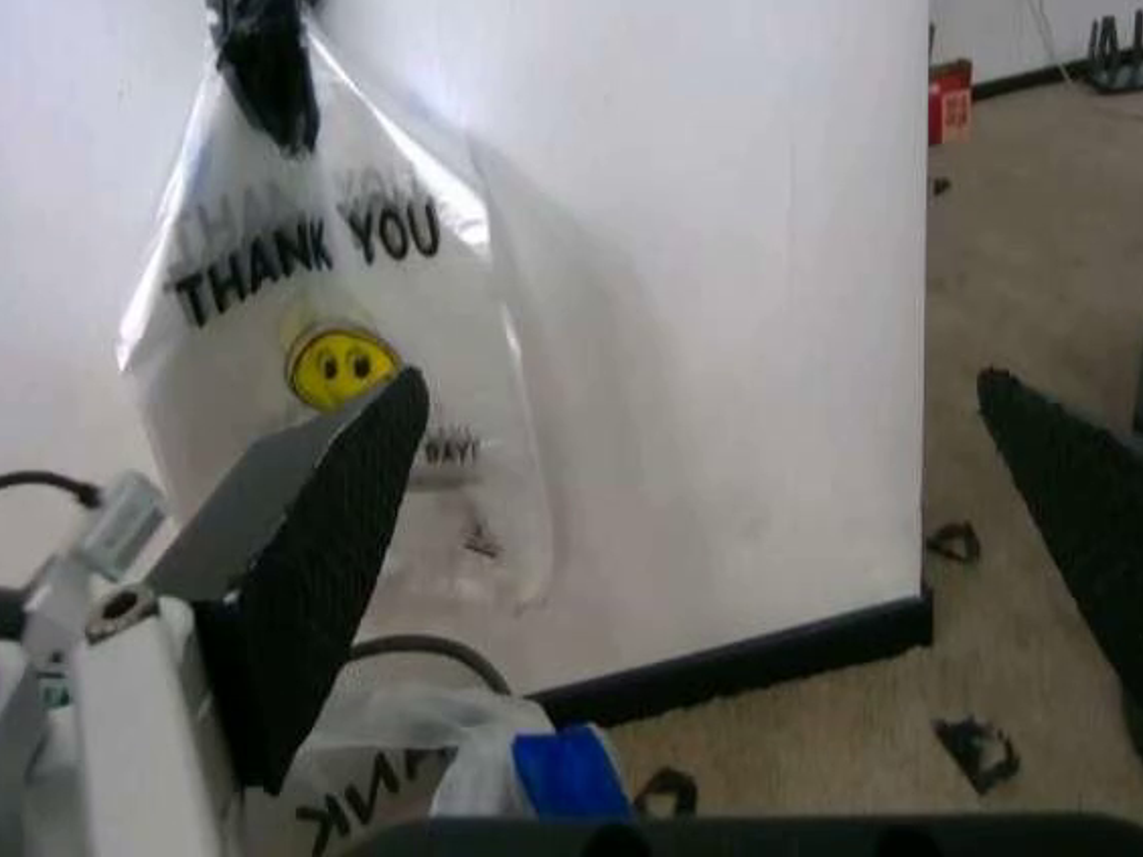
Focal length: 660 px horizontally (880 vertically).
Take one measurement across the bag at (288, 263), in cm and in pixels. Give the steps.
True size ≈ 24.9 cm
Opposite edges: (134, 293), (487, 226)
Apparent size = sqrt((487 - 134)^2 + (293 - 226)^2) = 359 px
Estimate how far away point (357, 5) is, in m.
0.49
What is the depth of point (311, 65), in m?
0.47
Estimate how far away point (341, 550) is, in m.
0.09
